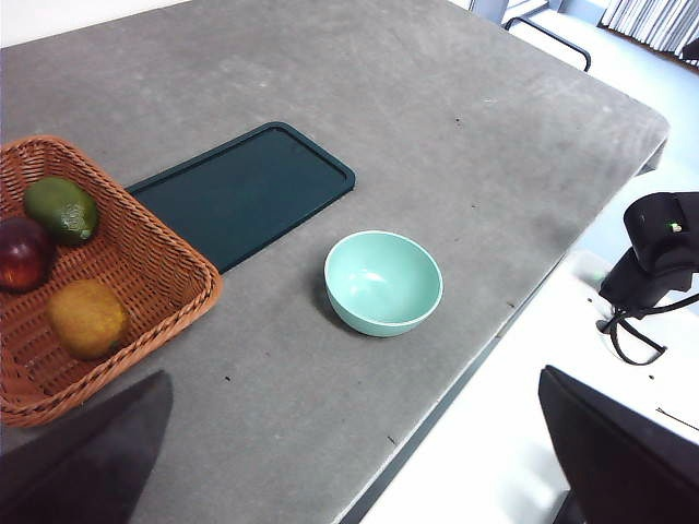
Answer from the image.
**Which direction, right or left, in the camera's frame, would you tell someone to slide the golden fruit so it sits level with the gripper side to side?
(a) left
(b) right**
b

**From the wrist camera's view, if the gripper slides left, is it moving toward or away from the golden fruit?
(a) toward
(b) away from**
a

